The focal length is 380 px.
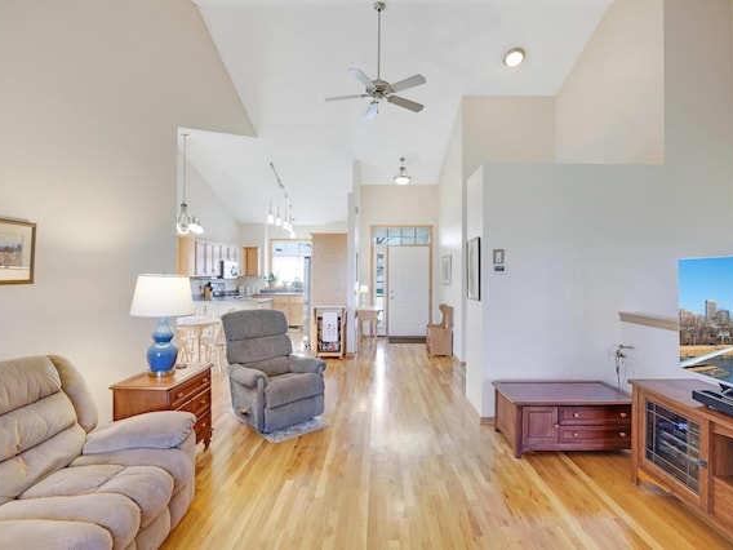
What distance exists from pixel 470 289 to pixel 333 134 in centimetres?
350

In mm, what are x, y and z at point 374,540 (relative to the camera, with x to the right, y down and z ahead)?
(49, 1453, 2070)

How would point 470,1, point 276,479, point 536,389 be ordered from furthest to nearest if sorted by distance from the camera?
1. point 470,1
2. point 536,389
3. point 276,479

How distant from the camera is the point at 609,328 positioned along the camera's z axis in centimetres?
351

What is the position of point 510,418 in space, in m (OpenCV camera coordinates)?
(1.20, 1.20, 3.11)

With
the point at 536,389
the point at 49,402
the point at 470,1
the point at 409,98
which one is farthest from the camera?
the point at 409,98

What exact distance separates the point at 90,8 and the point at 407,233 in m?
6.23

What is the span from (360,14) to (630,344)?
4433 mm

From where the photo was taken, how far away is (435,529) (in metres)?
2.15

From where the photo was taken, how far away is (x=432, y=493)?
2492mm

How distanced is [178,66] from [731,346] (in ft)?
16.0

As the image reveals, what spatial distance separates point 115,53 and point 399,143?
4347 millimetres

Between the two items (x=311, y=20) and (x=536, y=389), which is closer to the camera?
(x=536, y=389)

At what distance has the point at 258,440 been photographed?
3.28 meters

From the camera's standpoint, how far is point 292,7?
4229 millimetres

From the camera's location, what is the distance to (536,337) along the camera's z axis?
3.57 meters

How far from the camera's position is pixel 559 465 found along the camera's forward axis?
285 cm

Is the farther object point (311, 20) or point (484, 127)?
point (484, 127)

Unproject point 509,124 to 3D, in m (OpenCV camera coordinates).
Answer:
(2.11, -2.22, 5.53)

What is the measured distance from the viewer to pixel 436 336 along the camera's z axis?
6471 mm

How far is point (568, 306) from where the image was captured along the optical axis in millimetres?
3538

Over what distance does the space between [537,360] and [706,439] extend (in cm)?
158
